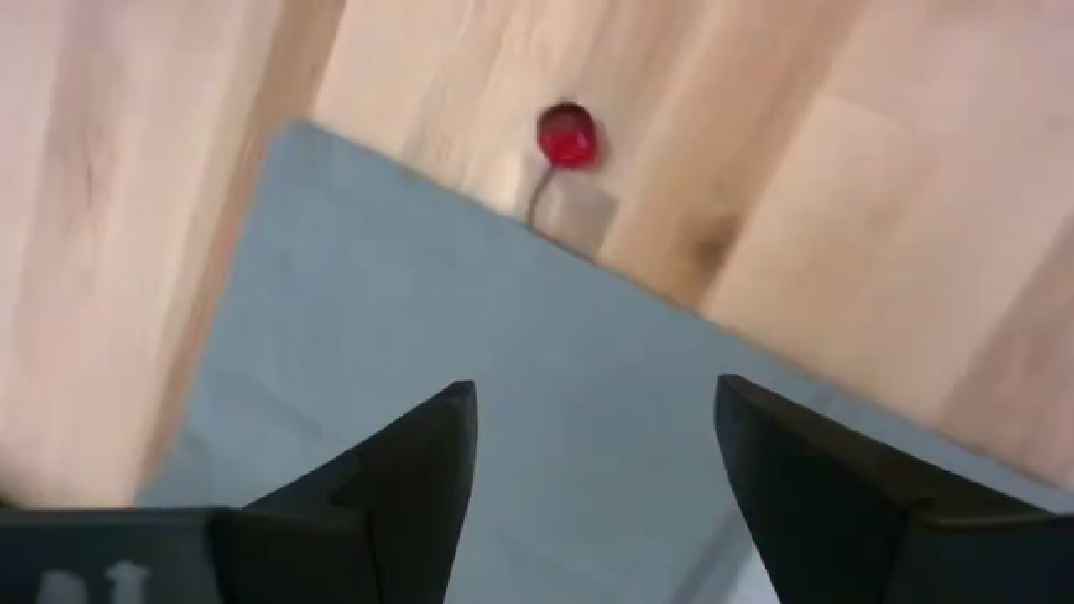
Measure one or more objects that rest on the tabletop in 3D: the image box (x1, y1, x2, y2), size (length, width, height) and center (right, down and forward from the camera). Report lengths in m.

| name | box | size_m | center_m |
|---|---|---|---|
| red cherry | [537, 102, 599, 169] | [0.022, 0.020, 0.017] | [0.012, -0.059, 0.194] |

